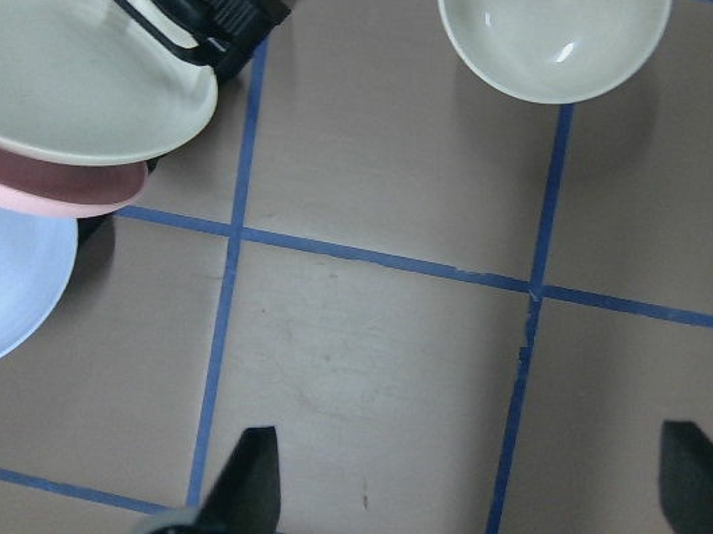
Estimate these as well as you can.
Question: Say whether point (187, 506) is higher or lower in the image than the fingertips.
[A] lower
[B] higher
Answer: [A] lower

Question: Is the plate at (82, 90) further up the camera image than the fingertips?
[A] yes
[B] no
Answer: [A] yes

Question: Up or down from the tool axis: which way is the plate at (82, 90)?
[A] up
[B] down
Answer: [A] up

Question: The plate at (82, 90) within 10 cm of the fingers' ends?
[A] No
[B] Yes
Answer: [A] No

